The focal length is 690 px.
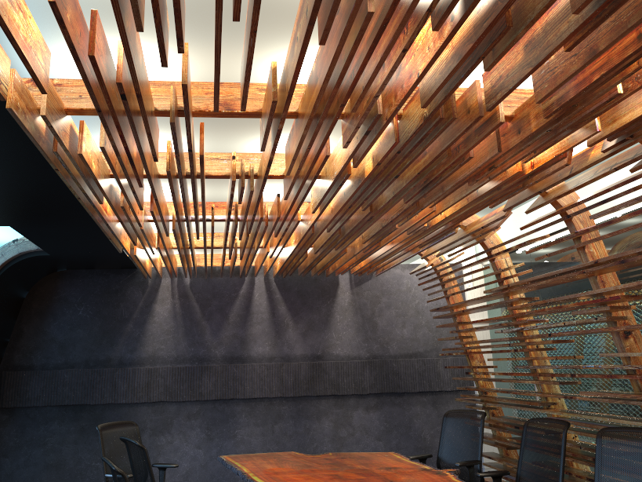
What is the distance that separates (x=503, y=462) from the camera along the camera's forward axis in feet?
26.2

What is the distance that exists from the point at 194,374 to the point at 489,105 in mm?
7185

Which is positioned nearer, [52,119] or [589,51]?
[589,51]

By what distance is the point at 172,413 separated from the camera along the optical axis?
376 inches

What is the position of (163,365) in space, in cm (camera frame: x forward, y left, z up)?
(963, 215, -167)

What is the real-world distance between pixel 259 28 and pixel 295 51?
3.64 ft

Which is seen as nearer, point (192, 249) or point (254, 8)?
point (254, 8)

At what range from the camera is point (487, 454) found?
28.2ft

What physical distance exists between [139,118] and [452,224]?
3.69 metres

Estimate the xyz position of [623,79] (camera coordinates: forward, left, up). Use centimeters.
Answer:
(313, -139, 74)

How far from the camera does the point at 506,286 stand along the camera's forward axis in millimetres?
6621

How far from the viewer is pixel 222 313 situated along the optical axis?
9.87 m

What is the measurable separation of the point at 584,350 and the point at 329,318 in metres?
3.59

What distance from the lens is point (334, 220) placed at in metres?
6.27

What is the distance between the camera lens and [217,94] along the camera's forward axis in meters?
3.10

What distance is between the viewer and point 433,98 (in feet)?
10.7

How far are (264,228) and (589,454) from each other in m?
3.43

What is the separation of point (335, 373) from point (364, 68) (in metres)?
7.52

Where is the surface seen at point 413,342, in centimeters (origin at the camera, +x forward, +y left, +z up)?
(1022, -133, -143)

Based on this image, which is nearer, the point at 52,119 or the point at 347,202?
the point at 52,119

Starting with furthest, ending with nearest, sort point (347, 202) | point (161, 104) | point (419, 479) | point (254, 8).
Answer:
1. point (419, 479)
2. point (347, 202)
3. point (161, 104)
4. point (254, 8)

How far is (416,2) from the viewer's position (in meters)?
2.34

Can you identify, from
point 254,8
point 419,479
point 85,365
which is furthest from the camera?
point 85,365
